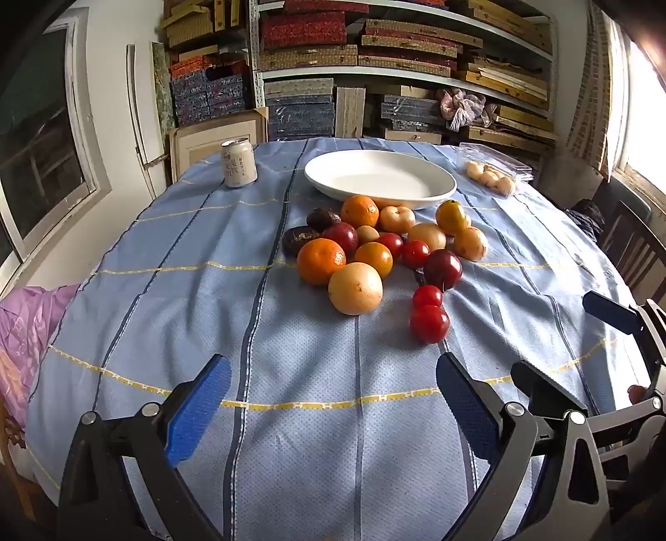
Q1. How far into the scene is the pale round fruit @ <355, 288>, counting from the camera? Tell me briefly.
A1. 8.0 inches.

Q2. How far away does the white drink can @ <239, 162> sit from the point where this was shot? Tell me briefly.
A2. It's roughly 16.0 inches from the lens.

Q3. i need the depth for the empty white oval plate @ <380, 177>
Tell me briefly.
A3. Roughly 17.6 inches.

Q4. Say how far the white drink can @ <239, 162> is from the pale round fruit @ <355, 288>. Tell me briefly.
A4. Around 14.1 inches.

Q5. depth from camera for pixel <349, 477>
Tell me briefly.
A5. Around 5.1 inches.

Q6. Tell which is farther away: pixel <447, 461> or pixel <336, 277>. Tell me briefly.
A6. Pixel <336, 277> sits farther back.

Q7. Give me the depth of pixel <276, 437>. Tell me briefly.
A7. It's roughly 5.8 inches from the lens.

